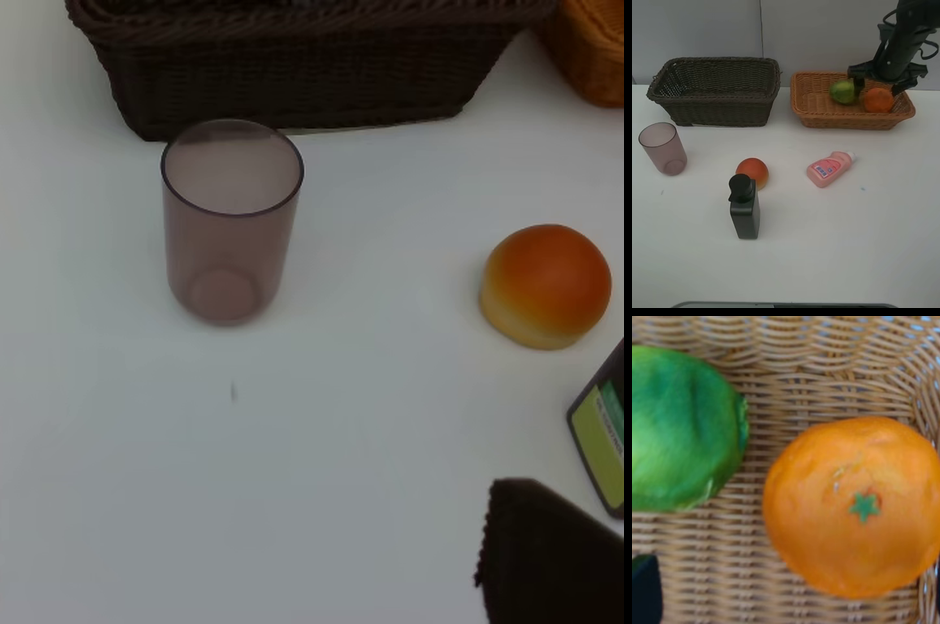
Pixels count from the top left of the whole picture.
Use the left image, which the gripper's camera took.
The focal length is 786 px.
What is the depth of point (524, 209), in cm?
50.0
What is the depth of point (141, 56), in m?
0.450
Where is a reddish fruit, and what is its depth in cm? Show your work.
Location: (544, 287)
Opposite edges: (499, 332), (591, 241)
Size in the image = √((591 - 499)² + (332 - 241)²) = 129 px
Actual size ≈ 6.6 cm
Distance from the camera = focal length · actual size / size in the image = 786 · 6.6 / 129 = 40.2 cm
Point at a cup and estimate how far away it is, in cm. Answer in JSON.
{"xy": [230, 220], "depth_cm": 35.2}
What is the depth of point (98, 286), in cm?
44.8
